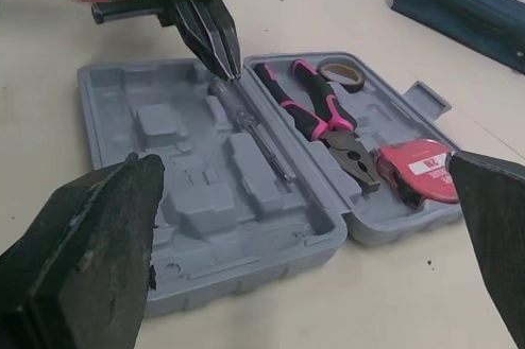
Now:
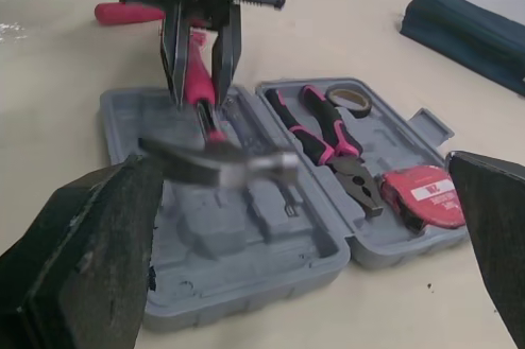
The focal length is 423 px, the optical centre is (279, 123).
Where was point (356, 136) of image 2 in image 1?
[350, 110]
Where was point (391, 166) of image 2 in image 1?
[387, 140]
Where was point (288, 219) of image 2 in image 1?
[280, 195]
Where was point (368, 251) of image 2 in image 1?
[365, 228]
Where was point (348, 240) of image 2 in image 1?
[344, 216]
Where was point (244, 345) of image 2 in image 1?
[237, 328]
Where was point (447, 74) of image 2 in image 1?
[441, 50]
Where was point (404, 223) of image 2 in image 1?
[402, 198]
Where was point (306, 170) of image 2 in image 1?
[299, 145]
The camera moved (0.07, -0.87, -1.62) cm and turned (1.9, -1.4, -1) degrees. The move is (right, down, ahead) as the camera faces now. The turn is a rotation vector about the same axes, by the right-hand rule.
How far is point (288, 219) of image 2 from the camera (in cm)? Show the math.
Match in image 1: (280, 195)
Lens distortion: small
With the camera's turn undone = (280, 195) rotated by (-1.9, 1.4, 1) degrees = (289, 210)
Shift in y = 210 - 219 = -9 px, too small to triangulate
Depth ≈ 26.2 cm
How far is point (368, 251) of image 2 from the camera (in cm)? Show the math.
Match in image 1: (365, 228)
Lens distortion: small
With the camera's turn undone = (365, 228) rotated by (-1.9, 1.4, 1) degrees = (375, 245)
Shift in x = 375 - 368 = 7 px, too small to triangulate
Depth ≈ 25.1 cm
